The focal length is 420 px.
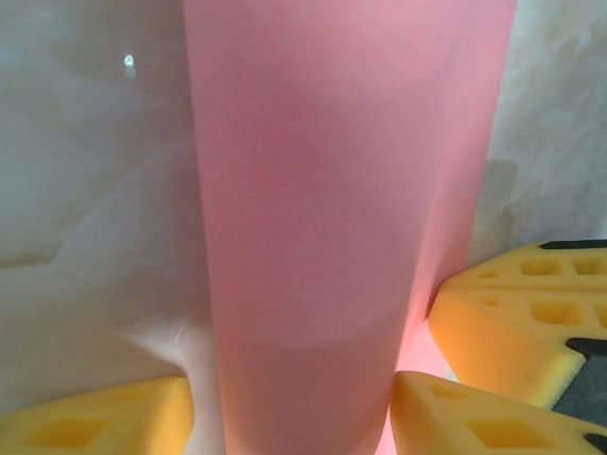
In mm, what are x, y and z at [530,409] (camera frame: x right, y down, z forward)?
(39, 31, 72)

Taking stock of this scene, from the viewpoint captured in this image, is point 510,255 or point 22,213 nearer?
point 22,213

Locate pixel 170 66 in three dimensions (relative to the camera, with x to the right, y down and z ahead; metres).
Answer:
(-0.021, -0.025, 0.064)

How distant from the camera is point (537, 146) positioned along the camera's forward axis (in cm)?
12.5

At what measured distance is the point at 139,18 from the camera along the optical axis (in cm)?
5.9

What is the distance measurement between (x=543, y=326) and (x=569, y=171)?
0.070 meters

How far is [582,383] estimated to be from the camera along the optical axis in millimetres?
83

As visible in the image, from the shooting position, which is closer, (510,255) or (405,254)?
(405,254)

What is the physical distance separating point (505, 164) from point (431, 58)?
0.160 ft

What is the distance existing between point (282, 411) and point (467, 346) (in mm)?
49

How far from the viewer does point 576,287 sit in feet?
0.347

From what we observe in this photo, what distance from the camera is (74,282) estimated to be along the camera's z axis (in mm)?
68

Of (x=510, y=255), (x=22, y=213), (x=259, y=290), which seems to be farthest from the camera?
(x=510, y=255)

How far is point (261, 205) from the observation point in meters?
0.076

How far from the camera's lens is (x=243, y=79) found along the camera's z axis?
0.067 metres

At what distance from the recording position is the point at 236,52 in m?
0.066

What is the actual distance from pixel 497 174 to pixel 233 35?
8.6cm

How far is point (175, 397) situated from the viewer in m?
0.086

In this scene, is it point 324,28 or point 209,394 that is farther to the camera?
point 209,394

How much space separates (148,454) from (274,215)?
4.9cm

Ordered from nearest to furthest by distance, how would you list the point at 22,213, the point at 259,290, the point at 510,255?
the point at 22,213, the point at 259,290, the point at 510,255

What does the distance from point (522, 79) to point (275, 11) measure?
0.075 meters

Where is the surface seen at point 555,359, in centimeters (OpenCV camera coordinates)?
(4.9, 2.6, 8.4)
